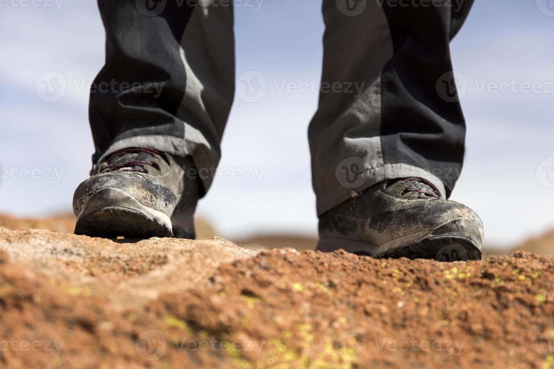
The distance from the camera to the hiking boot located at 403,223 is 31.2 in.
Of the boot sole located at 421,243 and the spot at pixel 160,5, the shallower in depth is the boot sole located at 421,243.
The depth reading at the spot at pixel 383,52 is 35.2 in.
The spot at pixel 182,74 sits 37.0 in from the camera.
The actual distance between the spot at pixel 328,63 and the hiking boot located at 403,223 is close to 11.4 in.
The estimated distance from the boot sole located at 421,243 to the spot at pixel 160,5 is 20.1 in.
